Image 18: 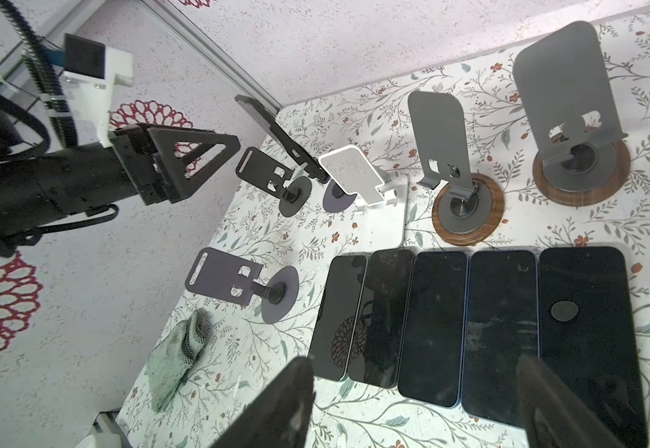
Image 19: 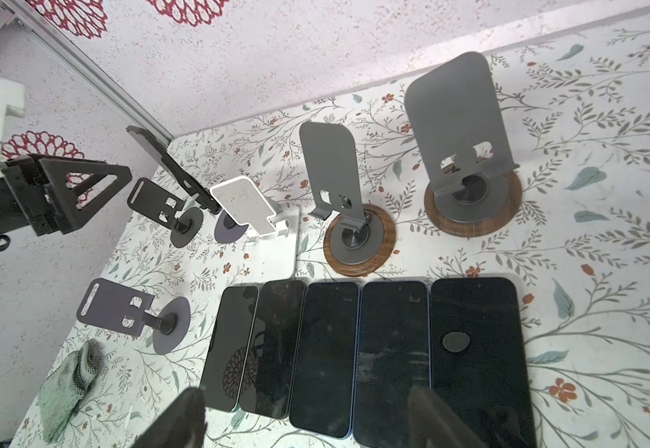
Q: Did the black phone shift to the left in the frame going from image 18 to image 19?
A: yes
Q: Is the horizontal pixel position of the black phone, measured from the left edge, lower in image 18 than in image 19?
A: no
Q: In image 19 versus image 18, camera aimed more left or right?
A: right
